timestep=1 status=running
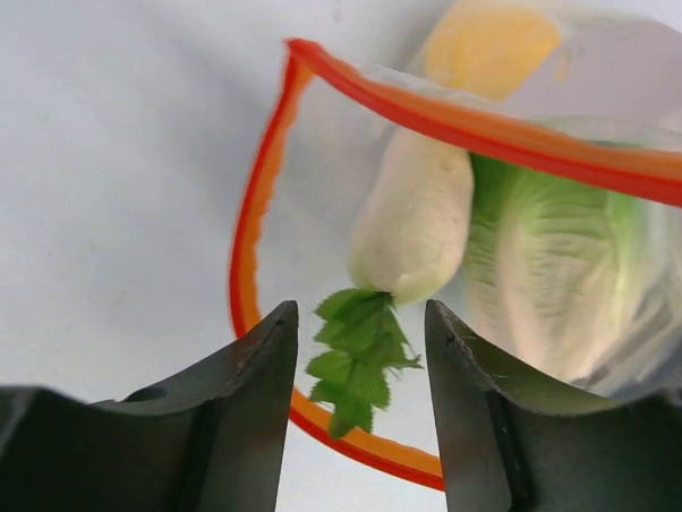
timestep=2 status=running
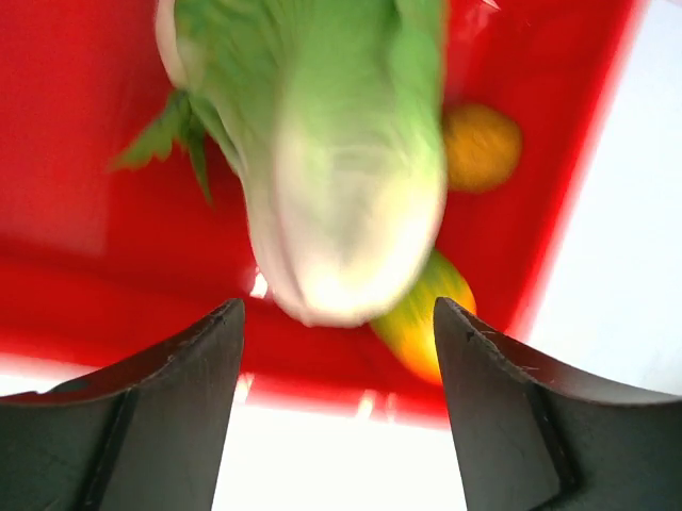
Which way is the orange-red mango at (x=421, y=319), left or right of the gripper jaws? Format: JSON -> {"value": "right"}
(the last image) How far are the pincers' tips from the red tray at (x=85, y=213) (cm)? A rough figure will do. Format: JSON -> {"value_cm": 17}
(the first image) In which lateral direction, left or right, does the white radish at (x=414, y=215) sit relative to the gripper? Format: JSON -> {"value": "right"}
